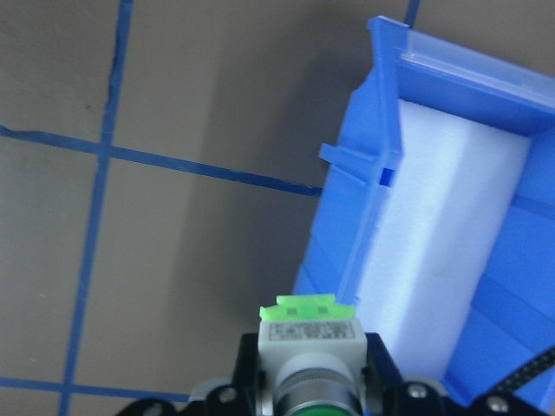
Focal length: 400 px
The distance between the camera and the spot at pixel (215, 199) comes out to 14.5 in.
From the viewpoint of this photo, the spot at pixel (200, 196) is 14.4 in away.
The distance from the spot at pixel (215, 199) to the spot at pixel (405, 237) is 7.4 in.
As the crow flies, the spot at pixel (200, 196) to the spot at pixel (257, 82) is 4.4 in.
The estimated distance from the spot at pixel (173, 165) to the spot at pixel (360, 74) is 7.3 in.
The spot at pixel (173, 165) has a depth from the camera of 13.9 in.
